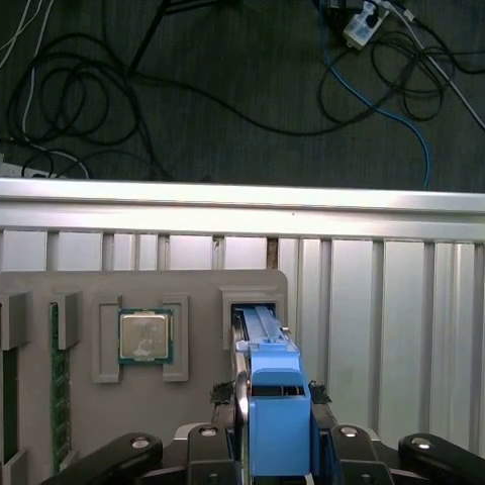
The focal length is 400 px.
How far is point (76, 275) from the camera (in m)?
0.28
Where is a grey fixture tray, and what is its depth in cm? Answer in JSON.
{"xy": [123, 288], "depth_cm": 27.9}
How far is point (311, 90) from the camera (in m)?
1.13
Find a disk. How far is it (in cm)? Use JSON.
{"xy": [259, 325], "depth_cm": 19.6}
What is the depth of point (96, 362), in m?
0.27
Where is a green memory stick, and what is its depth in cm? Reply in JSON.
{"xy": [58, 384], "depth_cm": 26.0}
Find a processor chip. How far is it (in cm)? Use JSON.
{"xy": [143, 336], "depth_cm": 26.9}
